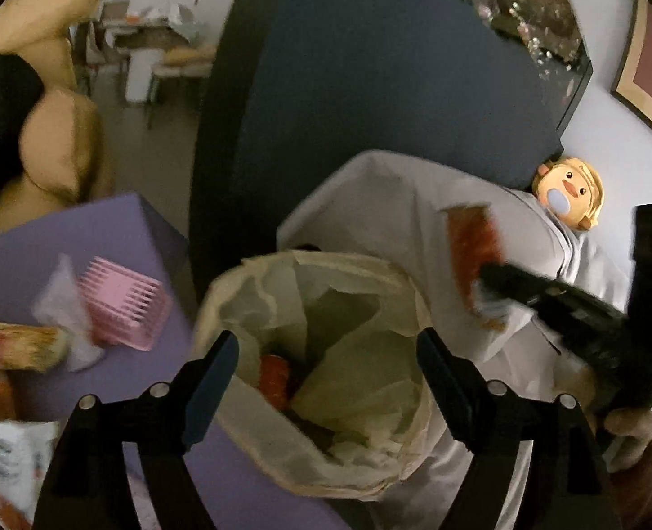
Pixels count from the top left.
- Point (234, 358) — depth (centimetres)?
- It's 10.2 cm away.
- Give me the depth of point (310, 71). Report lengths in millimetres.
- 237 mm, roughly.
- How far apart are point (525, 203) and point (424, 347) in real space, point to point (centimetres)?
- Somewhere around 58.8 cm.
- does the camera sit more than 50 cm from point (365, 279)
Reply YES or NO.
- NO
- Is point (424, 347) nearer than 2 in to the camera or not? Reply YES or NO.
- NO
